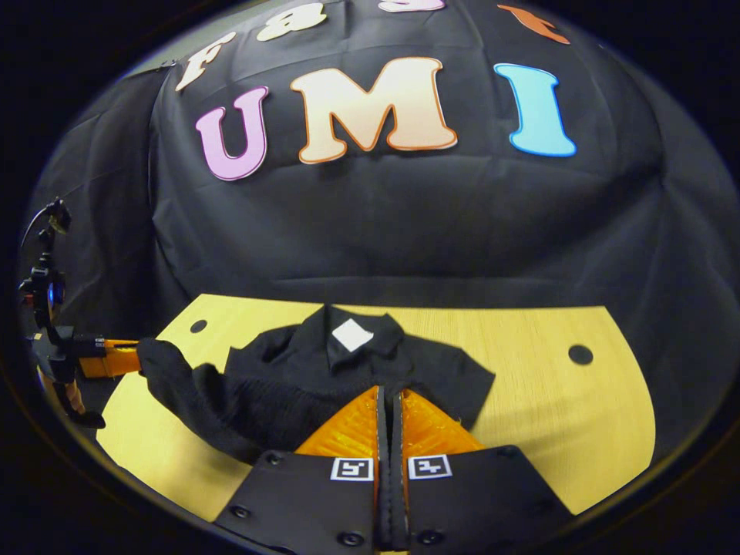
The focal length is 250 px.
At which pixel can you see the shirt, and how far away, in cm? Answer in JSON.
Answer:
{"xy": [294, 378], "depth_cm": 36.2}

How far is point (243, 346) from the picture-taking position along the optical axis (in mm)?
463

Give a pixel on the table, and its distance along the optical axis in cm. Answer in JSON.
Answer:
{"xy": [547, 401], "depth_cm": 26.3}

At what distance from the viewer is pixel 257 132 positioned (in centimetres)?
53.0

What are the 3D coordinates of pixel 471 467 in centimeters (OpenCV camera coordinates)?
(3.1, 6.5, 5.2)

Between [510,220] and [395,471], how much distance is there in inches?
24.97

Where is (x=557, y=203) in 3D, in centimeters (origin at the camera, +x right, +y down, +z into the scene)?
(45.9, -22.3, 48.4)

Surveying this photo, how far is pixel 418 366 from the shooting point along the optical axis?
35.3cm

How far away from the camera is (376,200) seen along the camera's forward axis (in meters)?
0.59

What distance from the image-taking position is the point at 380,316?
19.52 inches

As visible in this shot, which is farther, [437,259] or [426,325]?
[437,259]

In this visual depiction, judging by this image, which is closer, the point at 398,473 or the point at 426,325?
the point at 398,473

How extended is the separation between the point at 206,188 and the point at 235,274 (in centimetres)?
35.7

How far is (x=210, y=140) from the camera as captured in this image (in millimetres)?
544

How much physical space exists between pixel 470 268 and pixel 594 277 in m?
0.43

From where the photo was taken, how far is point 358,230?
2.126 ft

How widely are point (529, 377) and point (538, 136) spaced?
57.9cm

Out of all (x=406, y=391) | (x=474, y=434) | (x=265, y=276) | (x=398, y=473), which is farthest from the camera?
(x=265, y=276)

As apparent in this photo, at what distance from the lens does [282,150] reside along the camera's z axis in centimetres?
55.4
